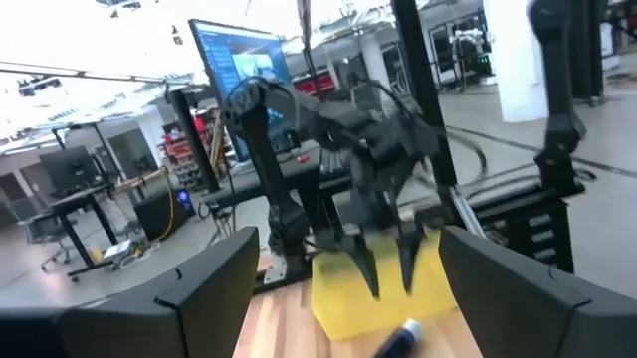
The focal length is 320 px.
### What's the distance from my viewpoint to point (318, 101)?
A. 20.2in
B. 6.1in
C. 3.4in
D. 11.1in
A.

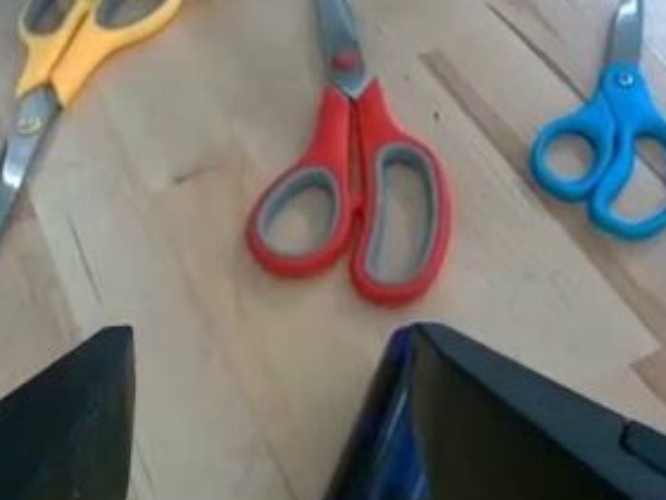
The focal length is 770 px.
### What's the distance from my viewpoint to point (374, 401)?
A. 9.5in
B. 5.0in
A.

